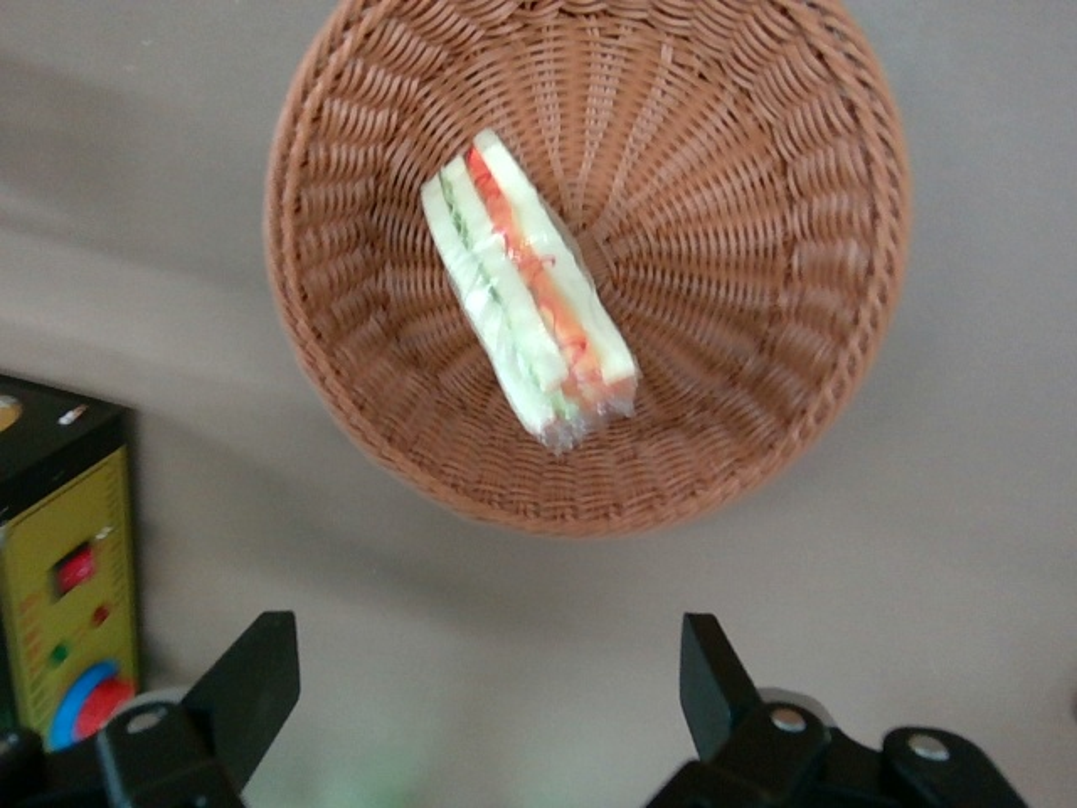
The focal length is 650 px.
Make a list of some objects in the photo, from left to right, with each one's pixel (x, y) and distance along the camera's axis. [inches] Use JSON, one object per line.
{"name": "yellow black device box", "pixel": [69, 633], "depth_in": 16.1}
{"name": "wrapped sandwich", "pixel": [561, 362], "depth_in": 9.8}
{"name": "brown wicker basket", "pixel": [731, 175], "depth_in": 12.5}

